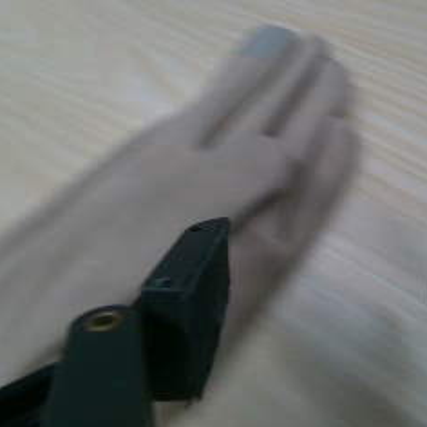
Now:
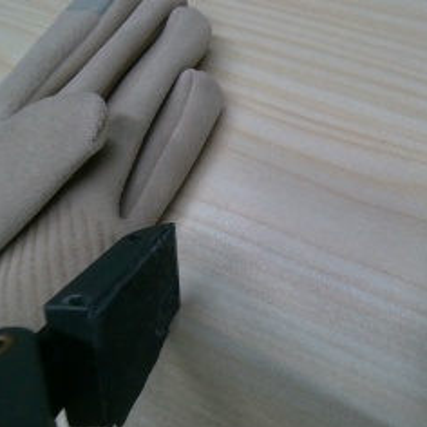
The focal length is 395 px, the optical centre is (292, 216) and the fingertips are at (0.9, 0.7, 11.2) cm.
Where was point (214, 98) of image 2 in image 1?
[351, 144]
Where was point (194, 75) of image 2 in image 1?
[336, 122]
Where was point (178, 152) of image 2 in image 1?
[323, 189]
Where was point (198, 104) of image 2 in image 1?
[342, 149]
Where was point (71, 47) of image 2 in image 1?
[242, 89]
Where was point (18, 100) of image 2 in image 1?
[204, 131]
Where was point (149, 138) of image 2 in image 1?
[299, 173]
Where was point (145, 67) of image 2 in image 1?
[299, 112]
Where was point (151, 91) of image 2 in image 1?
[304, 133]
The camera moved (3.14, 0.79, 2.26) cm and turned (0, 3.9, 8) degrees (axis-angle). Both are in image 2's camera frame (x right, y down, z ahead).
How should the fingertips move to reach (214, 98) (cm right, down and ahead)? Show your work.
Same point in image 1: (351, 144)
Lens distortion: small
With the camera's turn undone = (351, 144) rotated by (0, -3.9, -8) degrees = (313, 139)
Disparity in x = 313 − 214 = 99 px
Pixels from centre = 313 − 292 = 21 px
Depth = (focal length × move right − pixels from centre × move ahead) ÷ disparity = (395 × 3.14 − 21 × 2.26) ÷ 99 = (1240.3 − 47.46) ÷ 99 = 1192.84 ÷ 99 = 12.0 cm
Right of the camera = (x − centre x) × depth ÷ focal length = (214 − 292) × 12.0 ÷ 395 = -2.4 cm
Down from the camera = (y − centre y) × depth ÷ focal length = (98 − 216) × 12.0 ÷ 395 = -3.6 cm
Offset = (right, down, depth) − fingertips = (-2.4, -3.6, 12.0) − (0.9, 0.7, 11.2) = (-3.3, -4.3, 0.8) cm
Would closing now pinch that exact spot? no
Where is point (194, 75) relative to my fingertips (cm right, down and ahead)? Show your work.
Same point in image 1: (336, 122)
Lens distortion: small
With the camera's turn undone = (336, 122) rotated by (0, -3.9, -8) degrees = (296, 119)
Disparity in x = 296 − 194 = 102 px
Pixels from centre = 296 − 292 = 4 px
Depth = (focal length × move right − pixels from centre × move ahead) ÷ disparity = (395 × 3.14 − 4 × 2.26) ÷ 102 = (1240.3 − 9.04) ÷ 102 = 1231.26 ÷ 102 = 12.1 cm
Right of the camera = (x − centre x) × depth ÷ focal length = (194 − 292) × 12.1 ÷ 395 = -3.0 cm
Down from the camera = (y − centre y) × depth ÷ focal length = (75 − 216) × 12.1 ÷ 395 = -4.3 cm
Offset = (right, down, depth) − fingertips = (-3.0, -4.3, 12.1) − (0.9, 0.7, 11.2) = (-3.9, -5.0, 0.9) cm
Would closing now pinch that exact spot? no
